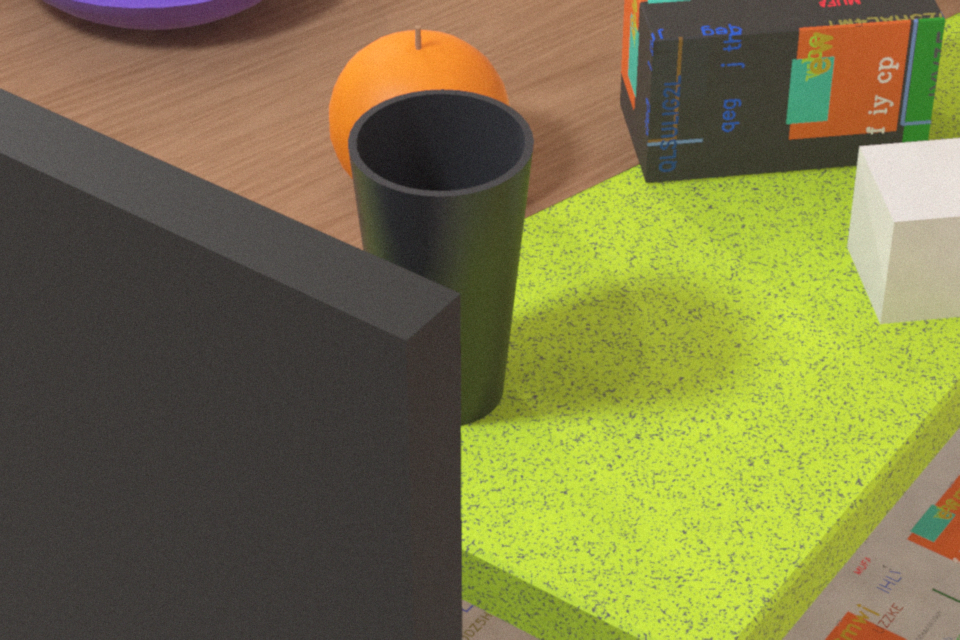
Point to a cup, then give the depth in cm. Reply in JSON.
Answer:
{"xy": [450, 223], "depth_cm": 83.2}

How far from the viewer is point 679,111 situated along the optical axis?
1.001m

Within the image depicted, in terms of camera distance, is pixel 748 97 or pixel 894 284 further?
pixel 748 97

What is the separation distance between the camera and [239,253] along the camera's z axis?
1.790ft

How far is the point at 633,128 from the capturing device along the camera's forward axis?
3.409ft

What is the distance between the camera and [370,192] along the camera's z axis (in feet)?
2.744

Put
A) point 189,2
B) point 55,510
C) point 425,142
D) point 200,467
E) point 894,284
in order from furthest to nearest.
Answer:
point 189,2 > point 894,284 > point 425,142 > point 55,510 > point 200,467

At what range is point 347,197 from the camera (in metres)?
1.015

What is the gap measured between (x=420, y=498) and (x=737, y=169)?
1.625ft

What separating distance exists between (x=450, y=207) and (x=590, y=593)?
0.142 meters

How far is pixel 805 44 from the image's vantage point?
988mm

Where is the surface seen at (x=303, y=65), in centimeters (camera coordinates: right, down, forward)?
(-8.0, -11.5, 109.3)

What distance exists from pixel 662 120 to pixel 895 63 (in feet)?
0.326

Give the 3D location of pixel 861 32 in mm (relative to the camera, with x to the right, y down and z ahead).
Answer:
(156, -118, 988)

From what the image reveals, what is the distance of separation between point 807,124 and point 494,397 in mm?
204

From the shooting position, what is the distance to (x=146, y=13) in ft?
3.507

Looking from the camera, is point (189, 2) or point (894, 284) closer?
point (894, 284)

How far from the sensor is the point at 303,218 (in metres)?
1.004
